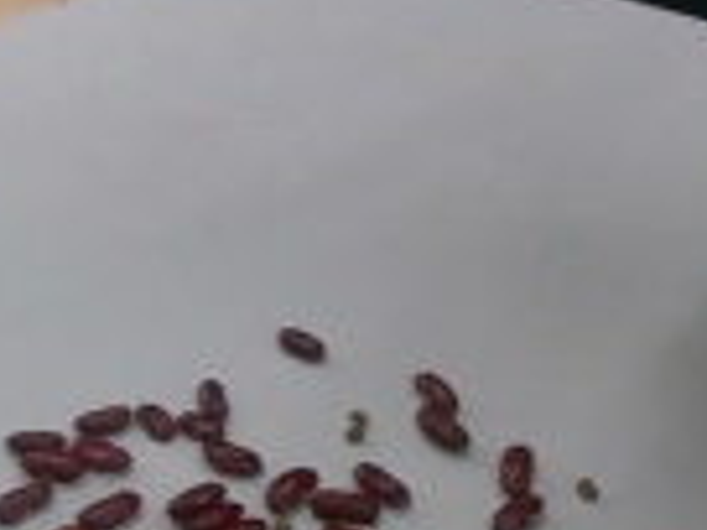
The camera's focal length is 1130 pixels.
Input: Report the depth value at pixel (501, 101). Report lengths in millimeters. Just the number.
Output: 476
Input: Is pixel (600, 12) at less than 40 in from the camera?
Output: Yep.
